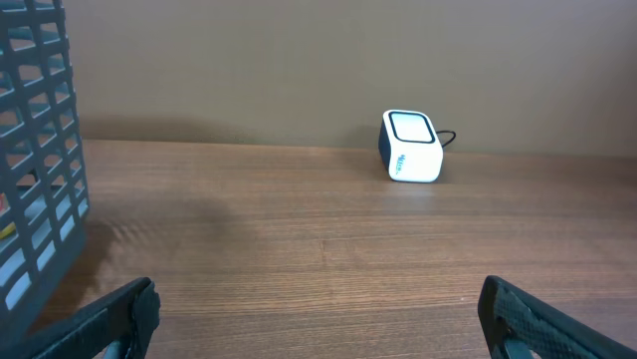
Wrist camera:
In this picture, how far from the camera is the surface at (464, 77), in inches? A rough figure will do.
Maybe 25 inches.
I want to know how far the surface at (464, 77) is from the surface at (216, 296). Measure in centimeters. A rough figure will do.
I'd say 58 centimeters.
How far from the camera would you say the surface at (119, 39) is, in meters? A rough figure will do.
The camera is 0.52 meters from the surface at (119, 39).
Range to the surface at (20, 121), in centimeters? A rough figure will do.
I'd estimate 22 centimeters.
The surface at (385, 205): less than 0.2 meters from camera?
no
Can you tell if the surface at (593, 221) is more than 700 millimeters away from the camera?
no
